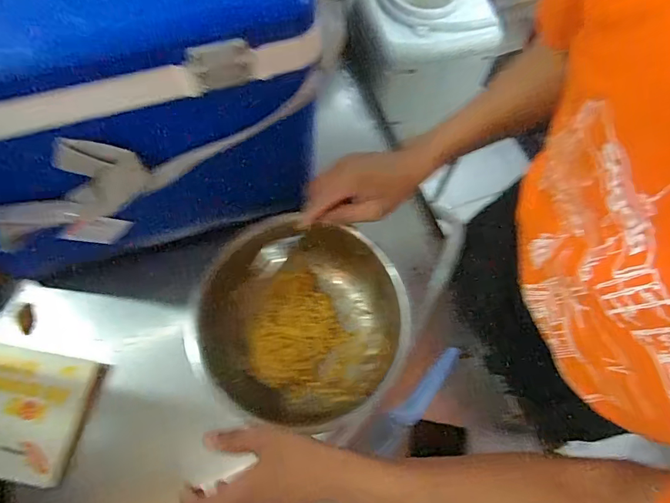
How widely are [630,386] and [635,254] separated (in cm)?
11.6

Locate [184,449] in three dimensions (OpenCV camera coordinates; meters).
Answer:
(-0.262, 0.345, 0.783)

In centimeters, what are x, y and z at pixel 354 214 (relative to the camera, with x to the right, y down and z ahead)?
(2.3, -4.5, 53.7)

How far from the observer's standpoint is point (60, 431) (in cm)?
58.5

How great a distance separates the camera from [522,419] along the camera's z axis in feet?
1.996

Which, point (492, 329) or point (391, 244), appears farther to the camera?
point (391, 244)

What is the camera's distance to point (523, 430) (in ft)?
1.965

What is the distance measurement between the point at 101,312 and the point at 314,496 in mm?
433

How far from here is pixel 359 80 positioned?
2.709ft

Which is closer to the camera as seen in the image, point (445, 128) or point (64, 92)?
point (64, 92)

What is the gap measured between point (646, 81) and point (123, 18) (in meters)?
0.690

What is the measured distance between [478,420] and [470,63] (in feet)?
2.060

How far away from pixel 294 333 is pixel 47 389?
1.101 ft

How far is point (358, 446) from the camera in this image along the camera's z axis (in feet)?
1.926

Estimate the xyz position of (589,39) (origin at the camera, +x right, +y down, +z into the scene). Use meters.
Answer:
(0.164, -0.136, 0.290)

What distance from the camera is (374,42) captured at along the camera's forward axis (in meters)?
0.783

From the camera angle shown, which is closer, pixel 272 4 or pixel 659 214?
pixel 659 214

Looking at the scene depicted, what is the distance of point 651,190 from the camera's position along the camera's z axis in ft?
0.858

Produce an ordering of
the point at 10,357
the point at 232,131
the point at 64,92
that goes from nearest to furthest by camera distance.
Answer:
the point at 64,92 → the point at 232,131 → the point at 10,357

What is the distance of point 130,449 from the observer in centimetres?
74.0

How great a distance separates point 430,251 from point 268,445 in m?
0.394

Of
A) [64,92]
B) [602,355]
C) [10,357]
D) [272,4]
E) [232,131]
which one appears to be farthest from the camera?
[272,4]

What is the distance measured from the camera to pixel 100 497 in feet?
2.307
